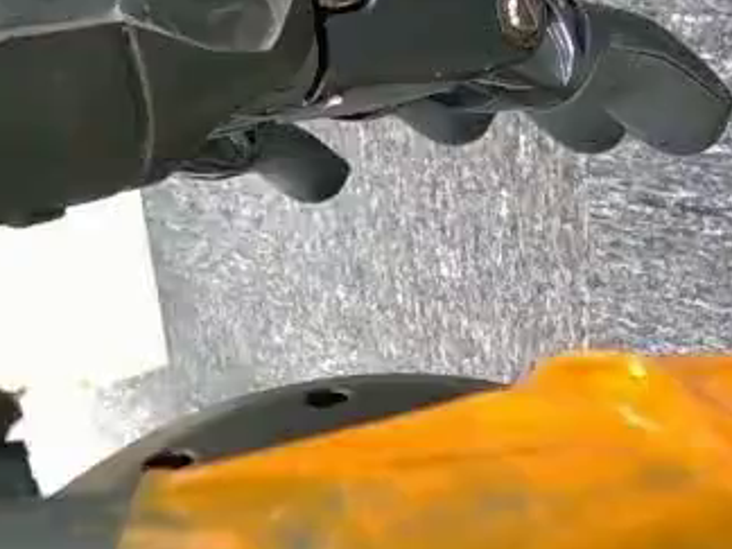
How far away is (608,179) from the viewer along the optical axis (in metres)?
0.812

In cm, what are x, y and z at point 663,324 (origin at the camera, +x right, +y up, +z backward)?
(25.3, -4.2, -80.4)

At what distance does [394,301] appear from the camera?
1.102m

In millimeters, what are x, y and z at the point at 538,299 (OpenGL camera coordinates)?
(166, -24, -916)

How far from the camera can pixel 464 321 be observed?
1016 millimetres

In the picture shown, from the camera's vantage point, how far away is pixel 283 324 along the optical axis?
131.2cm

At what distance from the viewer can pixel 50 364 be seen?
58.35 inches

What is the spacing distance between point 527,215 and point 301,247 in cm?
40.1

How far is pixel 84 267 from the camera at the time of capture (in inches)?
58.73

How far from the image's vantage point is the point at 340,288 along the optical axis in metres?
1.186

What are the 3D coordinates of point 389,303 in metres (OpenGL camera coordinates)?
(0.030, -0.035, -1.114)

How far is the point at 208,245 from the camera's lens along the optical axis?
1413 mm

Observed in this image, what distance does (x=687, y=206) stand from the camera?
755 millimetres
